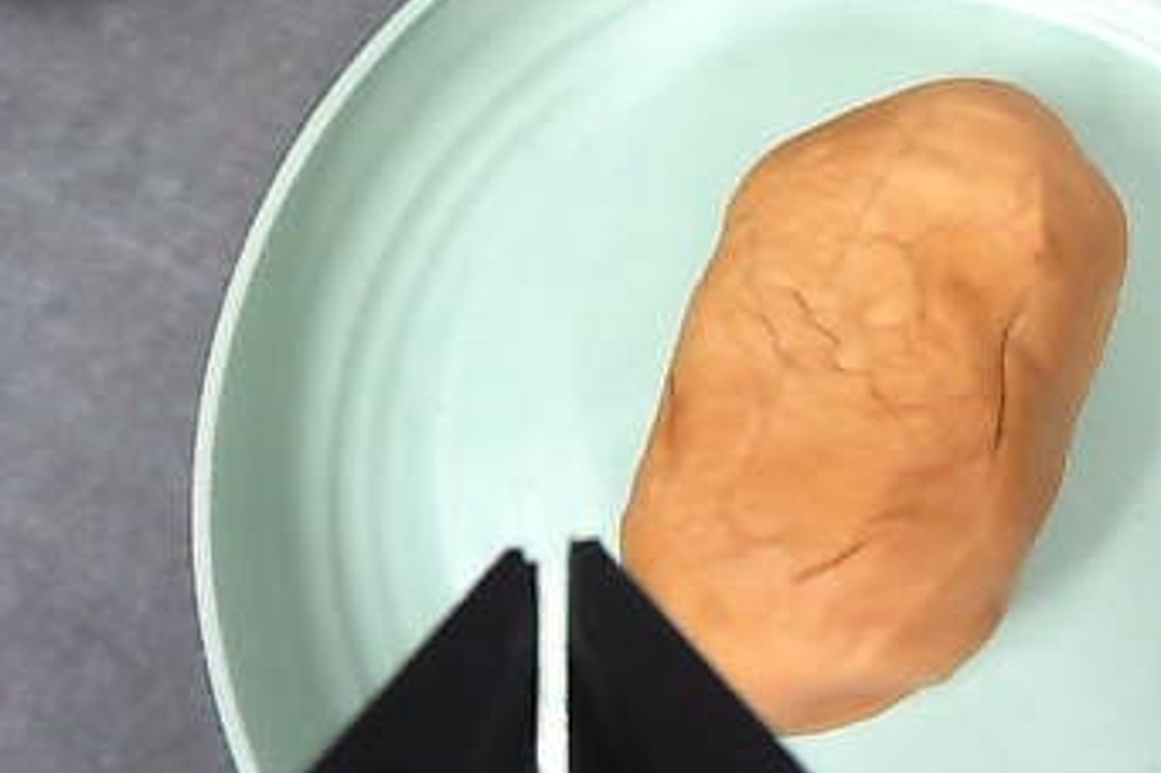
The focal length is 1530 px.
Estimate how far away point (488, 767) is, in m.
0.09
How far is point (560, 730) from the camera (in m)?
0.21
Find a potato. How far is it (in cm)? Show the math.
Pixel: (900, 314)
Edge pixels: (682, 340), (1065, 462)
Apparent size = √((1065 − 682)² + (462 − 340)²) = 402 px
Real size ≈ 5.0 cm
Distance = focal length × real size / apparent size = 1530 × 5.0 / 402 = 19.0 cm
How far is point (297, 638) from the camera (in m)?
0.24
